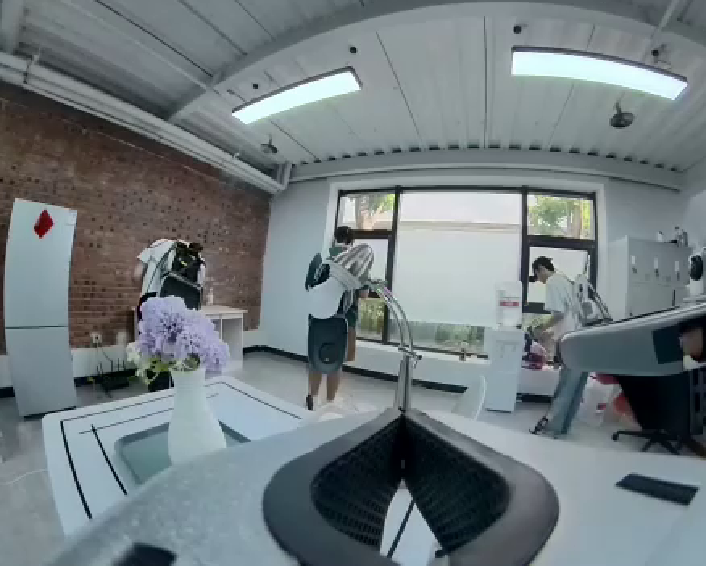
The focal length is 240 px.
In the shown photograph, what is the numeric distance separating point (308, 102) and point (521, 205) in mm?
2545

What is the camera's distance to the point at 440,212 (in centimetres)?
292.0

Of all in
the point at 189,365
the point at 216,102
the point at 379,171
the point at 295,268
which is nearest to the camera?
the point at 189,365

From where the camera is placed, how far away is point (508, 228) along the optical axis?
2528 mm

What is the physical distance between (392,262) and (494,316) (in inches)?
57.97

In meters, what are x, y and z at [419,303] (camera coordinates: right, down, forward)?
(0.842, 0.267, 2.988)

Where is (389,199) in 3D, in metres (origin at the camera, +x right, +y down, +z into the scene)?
(0.476, -1.166, 3.246)

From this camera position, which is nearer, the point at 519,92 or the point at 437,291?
the point at 519,92

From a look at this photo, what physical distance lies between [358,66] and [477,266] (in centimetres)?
241.0

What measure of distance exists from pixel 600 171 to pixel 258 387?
4.485 meters

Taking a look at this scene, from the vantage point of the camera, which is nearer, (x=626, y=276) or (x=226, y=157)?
(x=626, y=276)

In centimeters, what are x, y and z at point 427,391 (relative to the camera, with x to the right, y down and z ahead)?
(83.2, 125.6, 255.6)

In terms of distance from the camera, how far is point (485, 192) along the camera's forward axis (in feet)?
8.736

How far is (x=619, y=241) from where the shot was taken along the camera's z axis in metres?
1.618

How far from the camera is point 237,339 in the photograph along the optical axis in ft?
9.495

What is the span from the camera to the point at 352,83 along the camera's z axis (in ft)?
4.667

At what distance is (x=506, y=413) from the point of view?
1909 mm

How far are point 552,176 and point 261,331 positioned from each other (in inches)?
177.81

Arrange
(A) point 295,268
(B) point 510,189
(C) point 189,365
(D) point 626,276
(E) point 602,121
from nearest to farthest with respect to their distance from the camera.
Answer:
(C) point 189,365
(E) point 602,121
(D) point 626,276
(B) point 510,189
(A) point 295,268

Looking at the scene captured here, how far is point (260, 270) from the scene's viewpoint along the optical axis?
3786 mm

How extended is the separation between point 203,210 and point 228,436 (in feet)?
10.132

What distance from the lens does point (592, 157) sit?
1.776 metres

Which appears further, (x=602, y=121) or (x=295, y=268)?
(x=295, y=268)
